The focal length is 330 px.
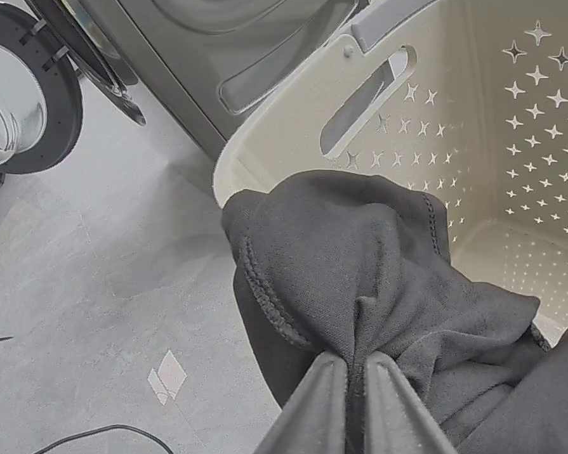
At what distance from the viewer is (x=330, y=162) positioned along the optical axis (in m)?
0.219

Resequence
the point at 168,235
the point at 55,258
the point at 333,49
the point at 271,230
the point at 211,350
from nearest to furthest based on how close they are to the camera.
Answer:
the point at 271,230 → the point at 333,49 → the point at 211,350 → the point at 168,235 → the point at 55,258

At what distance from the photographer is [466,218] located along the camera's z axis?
15.24 inches

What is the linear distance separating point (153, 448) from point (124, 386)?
151 millimetres

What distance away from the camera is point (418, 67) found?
22.8cm

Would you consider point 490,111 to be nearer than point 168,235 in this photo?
Yes

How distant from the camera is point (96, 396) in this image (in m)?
0.639

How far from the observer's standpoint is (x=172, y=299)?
67.2 centimetres

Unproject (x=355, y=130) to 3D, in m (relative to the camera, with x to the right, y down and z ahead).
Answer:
(0.049, -0.068, 0.222)

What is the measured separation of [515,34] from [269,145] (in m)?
0.218

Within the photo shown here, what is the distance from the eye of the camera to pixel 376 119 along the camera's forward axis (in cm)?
23.0

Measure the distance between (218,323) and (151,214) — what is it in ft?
1.414

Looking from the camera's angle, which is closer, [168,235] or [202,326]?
[202,326]

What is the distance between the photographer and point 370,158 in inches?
9.58

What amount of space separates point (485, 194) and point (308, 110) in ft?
0.974

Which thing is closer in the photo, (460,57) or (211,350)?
(460,57)

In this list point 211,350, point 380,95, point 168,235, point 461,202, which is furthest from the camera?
point 168,235

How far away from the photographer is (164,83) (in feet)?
1.126

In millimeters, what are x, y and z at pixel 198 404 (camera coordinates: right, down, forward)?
(-145, 289, 516)

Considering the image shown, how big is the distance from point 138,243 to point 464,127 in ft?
2.613

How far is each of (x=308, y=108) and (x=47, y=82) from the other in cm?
76.2

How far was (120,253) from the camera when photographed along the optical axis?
85.9 centimetres

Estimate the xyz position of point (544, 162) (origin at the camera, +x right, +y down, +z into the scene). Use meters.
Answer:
(0.270, -0.062, 0.271)
